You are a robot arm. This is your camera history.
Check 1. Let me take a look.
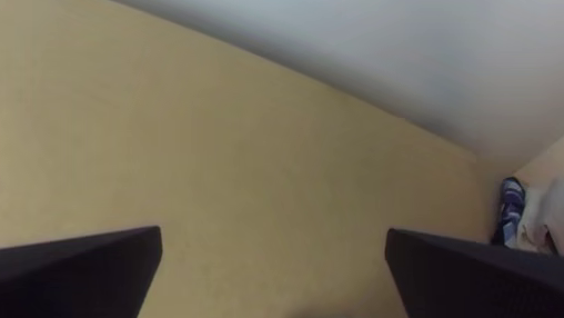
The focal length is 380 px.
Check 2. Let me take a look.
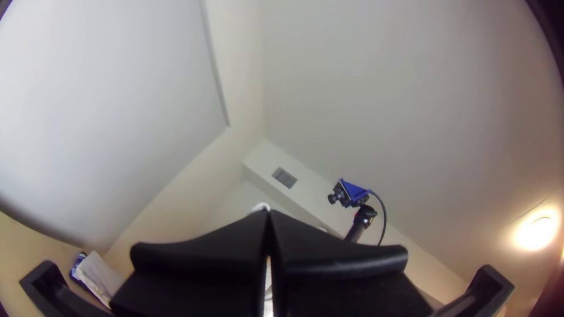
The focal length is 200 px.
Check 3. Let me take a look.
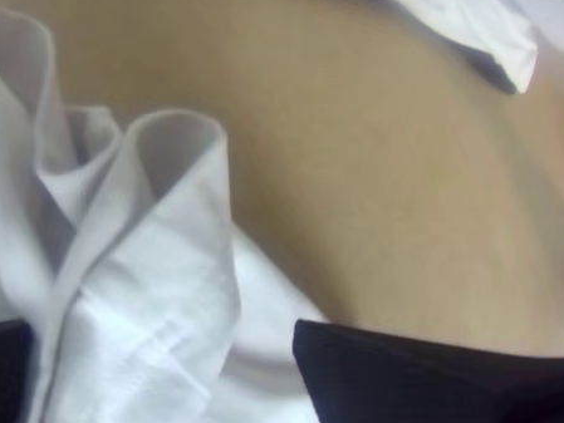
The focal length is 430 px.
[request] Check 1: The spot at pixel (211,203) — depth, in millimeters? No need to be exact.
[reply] About 298 mm from the camera.
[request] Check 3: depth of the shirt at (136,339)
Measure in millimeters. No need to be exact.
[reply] The camera is 78 mm from the shirt at (136,339).
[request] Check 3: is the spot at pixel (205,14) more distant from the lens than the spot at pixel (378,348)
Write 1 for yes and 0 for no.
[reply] 1
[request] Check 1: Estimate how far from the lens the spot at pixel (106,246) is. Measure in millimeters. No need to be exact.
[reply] About 74 mm from the camera.
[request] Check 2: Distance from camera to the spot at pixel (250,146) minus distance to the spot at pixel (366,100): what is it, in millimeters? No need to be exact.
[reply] Estimated 892 mm.
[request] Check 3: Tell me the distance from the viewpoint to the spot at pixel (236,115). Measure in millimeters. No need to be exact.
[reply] 238 mm or so.
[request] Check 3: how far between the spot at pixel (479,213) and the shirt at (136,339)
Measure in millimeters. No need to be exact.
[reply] About 297 mm, straight-line.
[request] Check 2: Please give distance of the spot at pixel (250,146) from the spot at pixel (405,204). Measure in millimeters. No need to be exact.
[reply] Estimated: 1472 mm.
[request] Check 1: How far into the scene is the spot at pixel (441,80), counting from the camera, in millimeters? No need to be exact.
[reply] The spot at pixel (441,80) sits about 738 mm away.
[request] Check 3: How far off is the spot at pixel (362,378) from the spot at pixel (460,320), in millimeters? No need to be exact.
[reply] Looks like 219 mm.
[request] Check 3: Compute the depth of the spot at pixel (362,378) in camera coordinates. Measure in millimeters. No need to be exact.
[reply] The depth is 81 mm.
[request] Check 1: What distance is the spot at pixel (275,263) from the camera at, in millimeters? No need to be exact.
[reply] I'd say 298 mm.
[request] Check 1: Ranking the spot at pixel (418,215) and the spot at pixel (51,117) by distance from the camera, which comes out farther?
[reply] My answer is the spot at pixel (418,215).
